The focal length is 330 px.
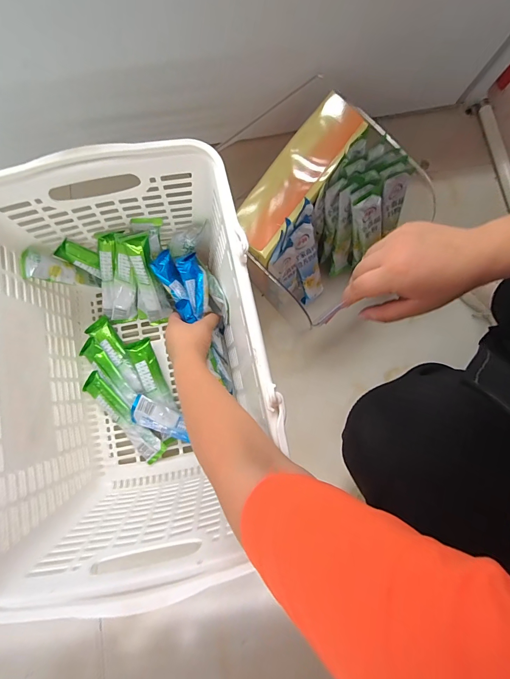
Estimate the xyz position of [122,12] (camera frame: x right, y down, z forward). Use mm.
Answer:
(-162, -395, 370)

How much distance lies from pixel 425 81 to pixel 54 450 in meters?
0.85

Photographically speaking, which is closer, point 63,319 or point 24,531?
point 24,531

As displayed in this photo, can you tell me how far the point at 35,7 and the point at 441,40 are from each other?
0.59 meters

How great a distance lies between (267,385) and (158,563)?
197mm

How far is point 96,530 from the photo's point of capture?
37.9 cm

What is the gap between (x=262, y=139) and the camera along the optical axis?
59.8cm

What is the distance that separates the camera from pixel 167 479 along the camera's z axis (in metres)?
0.50

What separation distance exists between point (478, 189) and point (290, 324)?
0.41m

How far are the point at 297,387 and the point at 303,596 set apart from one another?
368 millimetres

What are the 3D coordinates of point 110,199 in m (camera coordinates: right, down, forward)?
(-0.187, -0.179, 0.398)

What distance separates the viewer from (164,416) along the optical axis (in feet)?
1.62

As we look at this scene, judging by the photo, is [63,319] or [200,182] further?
[63,319]

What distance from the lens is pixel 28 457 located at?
0.36m

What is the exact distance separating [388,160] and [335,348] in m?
0.29

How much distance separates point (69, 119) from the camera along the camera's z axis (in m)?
0.48

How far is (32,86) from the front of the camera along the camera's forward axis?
0.42 metres

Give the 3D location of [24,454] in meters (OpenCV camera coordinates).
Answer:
(-0.264, 0.131, 0.355)

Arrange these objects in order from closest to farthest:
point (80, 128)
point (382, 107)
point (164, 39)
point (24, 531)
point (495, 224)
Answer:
point (495, 224)
point (24, 531)
point (164, 39)
point (80, 128)
point (382, 107)

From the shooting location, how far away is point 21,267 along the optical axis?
411 millimetres

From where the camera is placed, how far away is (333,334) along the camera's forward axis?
0.58 meters

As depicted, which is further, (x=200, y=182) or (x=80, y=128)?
(x=80, y=128)

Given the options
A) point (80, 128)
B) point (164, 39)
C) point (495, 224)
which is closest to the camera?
point (495, 224)
